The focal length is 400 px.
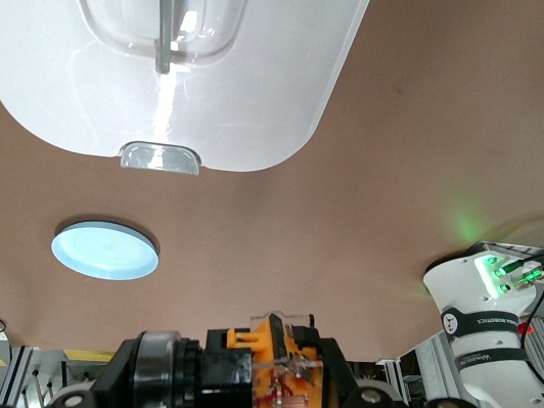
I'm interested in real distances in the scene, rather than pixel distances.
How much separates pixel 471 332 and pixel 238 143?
0.604m

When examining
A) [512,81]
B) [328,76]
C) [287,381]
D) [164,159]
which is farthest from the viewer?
[512,81]

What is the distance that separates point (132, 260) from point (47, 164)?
0.885 feet

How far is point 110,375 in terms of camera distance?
0.123 m

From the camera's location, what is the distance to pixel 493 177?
1.976ft

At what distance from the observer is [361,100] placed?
0.480 meters

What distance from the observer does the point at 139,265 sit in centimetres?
76.2

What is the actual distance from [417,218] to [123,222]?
50.0cm

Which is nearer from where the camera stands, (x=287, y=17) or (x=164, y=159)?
(x=287, y=17)

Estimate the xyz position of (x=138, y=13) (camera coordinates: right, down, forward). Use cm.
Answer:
(-8.0, -11.4, 23.4)

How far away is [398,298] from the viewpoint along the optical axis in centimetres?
94.2

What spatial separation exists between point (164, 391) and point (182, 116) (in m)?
0.211

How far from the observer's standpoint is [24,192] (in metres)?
0.592

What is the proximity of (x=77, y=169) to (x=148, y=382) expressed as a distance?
19.84 inches

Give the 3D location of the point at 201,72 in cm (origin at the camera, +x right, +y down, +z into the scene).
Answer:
(-4.7, -8.9, 26.5)

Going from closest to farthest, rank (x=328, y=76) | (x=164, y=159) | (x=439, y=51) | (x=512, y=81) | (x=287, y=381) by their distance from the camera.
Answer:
1. (x=287, y=381)
2. (x=328, y=76)
3. (x=164, y=159)
4. (x=439, y=51)
5. (x=512, y=81)

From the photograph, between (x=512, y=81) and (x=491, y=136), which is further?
(x=491, y=136)

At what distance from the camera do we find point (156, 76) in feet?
0.871

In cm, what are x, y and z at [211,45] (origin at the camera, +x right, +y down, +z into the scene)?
(-3.9, -10.1, 25.2)

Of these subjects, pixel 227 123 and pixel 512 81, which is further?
pixel 512 81

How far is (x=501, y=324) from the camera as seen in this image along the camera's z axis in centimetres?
69.2

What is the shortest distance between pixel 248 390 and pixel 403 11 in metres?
0.393

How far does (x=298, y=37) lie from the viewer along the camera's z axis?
0.251m
